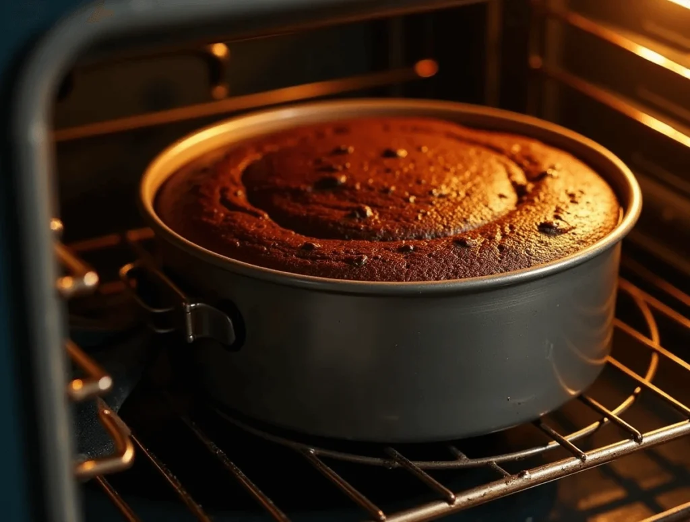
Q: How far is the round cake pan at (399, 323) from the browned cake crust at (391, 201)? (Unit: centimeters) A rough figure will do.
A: Around 9 centimeters.
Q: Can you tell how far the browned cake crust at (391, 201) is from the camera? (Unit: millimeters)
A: Around 734 millimeters.
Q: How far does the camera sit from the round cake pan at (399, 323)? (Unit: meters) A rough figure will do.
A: Around 0.67 meters.
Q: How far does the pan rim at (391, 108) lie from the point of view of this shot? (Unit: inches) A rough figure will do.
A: Around 34 inches.
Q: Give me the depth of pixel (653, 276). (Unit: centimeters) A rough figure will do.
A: Around 86 centimeters.
